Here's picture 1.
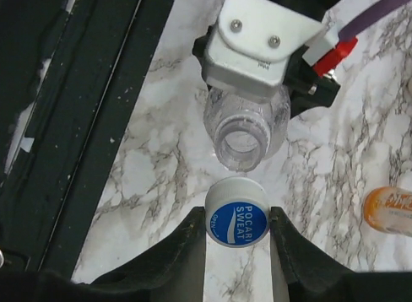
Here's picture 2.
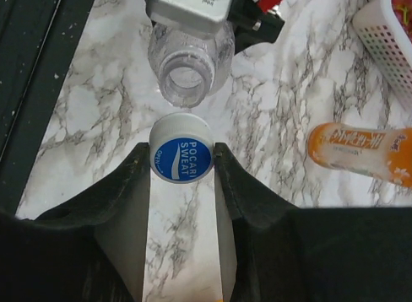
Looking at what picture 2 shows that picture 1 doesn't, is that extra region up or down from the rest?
down
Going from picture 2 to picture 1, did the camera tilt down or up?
up
